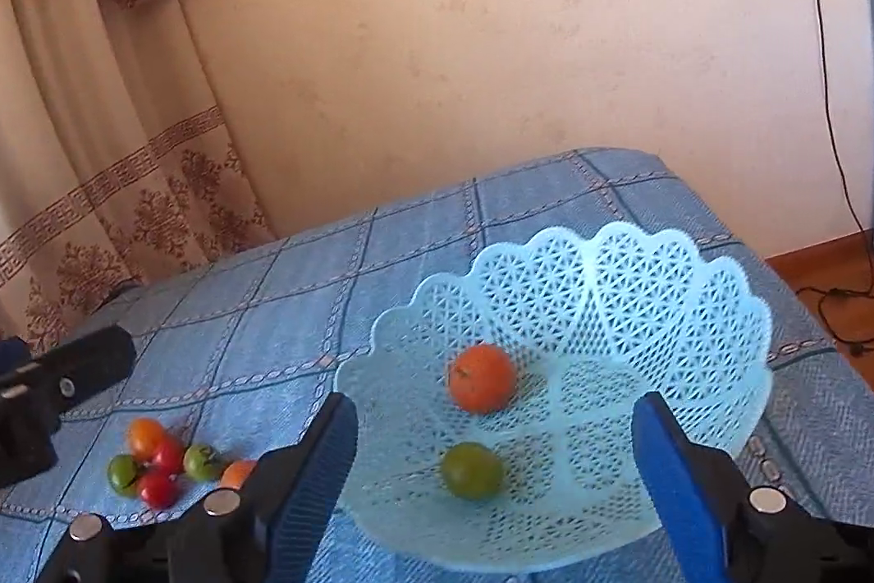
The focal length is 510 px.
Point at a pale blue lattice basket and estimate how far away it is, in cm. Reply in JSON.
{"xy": [661, 295], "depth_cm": 27.2}
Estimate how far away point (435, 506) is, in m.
0.218
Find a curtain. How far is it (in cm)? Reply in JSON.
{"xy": [86, 65], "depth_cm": 61.9}
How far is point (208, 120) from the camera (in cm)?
103.3
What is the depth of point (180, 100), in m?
0.982
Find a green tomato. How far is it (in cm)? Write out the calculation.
Pixel: (472, 471)
Opposite edges: (438, 471), (508, 471)
Size in the image = 508 - 438 = 70 px
True size ≈ 3.3 cm
Distance = focal length · true size / size in the image = 510 · 3.3 / 70 = 24.0 cm
